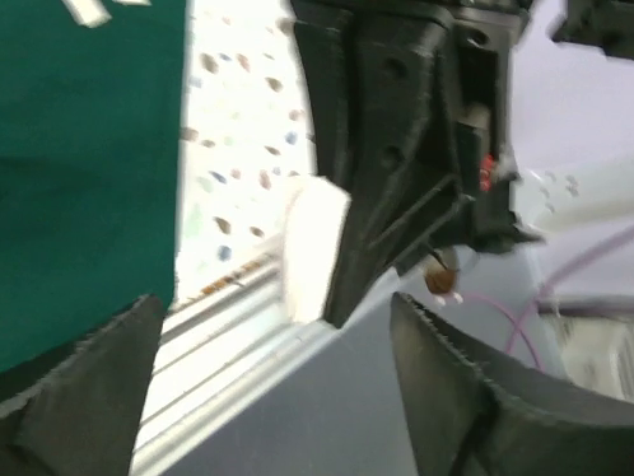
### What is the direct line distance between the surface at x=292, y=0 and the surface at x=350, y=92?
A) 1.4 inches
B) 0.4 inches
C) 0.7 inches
A

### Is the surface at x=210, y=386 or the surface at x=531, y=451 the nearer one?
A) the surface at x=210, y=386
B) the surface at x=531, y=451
B

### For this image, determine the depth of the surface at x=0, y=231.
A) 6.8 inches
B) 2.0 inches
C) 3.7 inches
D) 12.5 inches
D

